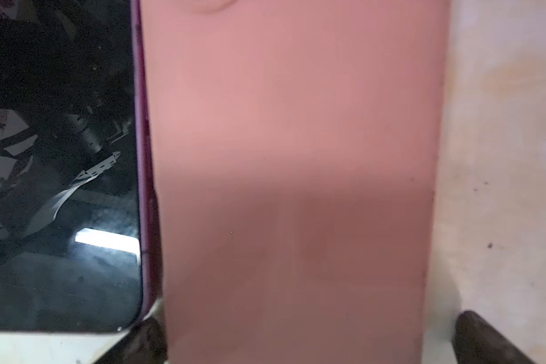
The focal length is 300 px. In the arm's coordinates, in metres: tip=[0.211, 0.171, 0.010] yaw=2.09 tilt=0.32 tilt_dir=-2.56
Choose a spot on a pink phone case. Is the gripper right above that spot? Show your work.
Pink phone case: at (295, 158)
Going straight down, the gripper lands at: (304, 329)
Error right in the picture: about -0.002 m
Error up in the picture: about 0.052 m
Picture right, in the arm's axes = (cos(yaw), sin(yaw)) = (cos(2.09), sin(2.09)) = (-0.496, 0.868)
Picture up, in the arm's axes = (-sin(yaw), cos(yaw)) = (-0.868, -0.496)
Move = error right * picture right + error up * picture up = -0.002 * (-0.496, 0.868) + 0.052 * (-0.868, -0.496) = (-0.044, -0.028) m
Goal = tip + move = (0.211, 0.171) + (-0.044, -0.028) = (0.167, 0.143) m
Distance to move = sqrt((-0.044)^2 + (-0.028)^2) = 0.052 m
Lined up (within 0.02 m)? 0.052 >= 0.02, so no
